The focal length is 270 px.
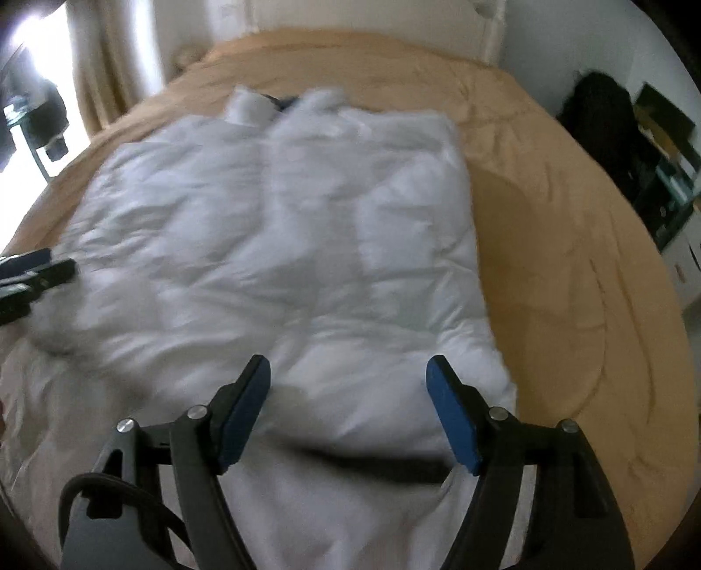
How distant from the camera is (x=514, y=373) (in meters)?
0.21

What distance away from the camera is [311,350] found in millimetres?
141

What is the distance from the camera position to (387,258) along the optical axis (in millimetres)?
174

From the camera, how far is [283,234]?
16.9cm

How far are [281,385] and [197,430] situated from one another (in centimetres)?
6.5

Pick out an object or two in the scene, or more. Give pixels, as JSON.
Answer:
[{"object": "coat", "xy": [262, 219]}]

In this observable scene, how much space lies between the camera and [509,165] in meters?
0.38

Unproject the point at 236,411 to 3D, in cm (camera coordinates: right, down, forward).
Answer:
(-3.6, 3.9, 7.8)

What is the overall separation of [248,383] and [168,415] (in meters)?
0.06

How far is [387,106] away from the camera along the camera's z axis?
47.6 centimetres

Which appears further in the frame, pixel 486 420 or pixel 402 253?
pixel 402 253

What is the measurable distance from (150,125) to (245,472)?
79.0 cm

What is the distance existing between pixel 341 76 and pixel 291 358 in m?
0.80

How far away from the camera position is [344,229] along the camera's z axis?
18.1cm

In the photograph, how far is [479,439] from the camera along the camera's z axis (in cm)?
6.5

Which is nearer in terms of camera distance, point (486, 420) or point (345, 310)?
point (486, 420)

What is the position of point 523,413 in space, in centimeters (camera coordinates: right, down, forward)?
(15.7, 10.7, 18.7)
